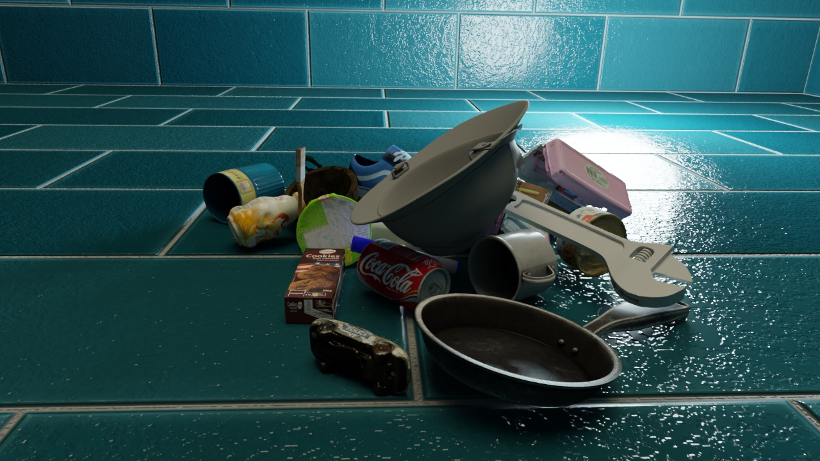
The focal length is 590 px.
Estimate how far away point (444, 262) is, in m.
0.739
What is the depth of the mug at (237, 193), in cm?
95.9
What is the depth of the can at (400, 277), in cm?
68.4
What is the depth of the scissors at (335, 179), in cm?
106.2
